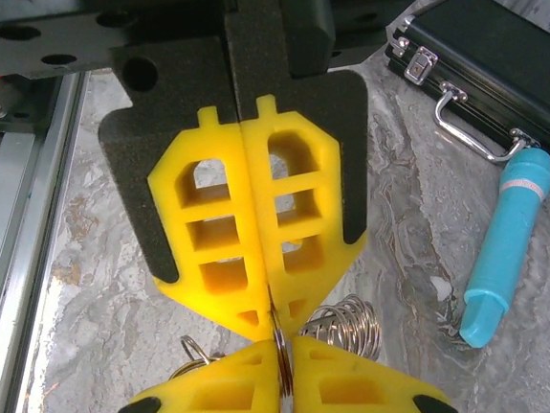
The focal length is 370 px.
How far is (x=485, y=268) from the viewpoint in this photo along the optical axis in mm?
293

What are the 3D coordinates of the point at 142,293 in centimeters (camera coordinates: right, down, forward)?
(-8.9, 5.8, 24.9)

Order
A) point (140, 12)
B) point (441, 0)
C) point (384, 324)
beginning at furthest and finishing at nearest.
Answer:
point (441, 0) → point (384, 324) → point (140, 12)

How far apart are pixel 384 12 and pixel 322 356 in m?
0.09

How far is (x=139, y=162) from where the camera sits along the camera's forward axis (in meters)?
0.07

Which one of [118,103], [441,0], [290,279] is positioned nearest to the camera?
[290,279]

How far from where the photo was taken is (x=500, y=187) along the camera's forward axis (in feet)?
1.21

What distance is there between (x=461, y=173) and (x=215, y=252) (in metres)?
0.38

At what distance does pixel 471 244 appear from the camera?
338 mm

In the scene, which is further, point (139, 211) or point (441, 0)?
point (441, 0)

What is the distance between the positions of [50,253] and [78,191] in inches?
2.10

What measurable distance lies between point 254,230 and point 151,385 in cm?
18.3

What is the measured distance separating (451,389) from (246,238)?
9.73 inches

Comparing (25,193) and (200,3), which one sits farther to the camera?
(25,193)

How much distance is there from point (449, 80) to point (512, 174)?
13.8 centimetres

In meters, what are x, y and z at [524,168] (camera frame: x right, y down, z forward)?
(0.244, -0.037, 0.357)

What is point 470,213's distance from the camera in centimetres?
36.1

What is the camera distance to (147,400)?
6.4 centimetres

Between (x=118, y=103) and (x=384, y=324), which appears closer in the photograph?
(x=384, y=324)

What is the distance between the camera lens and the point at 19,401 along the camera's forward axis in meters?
0.20

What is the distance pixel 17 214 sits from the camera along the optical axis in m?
0.27

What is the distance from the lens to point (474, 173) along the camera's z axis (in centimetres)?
39.8

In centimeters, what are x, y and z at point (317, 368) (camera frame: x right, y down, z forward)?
(0.8, 3.2, 7.2)
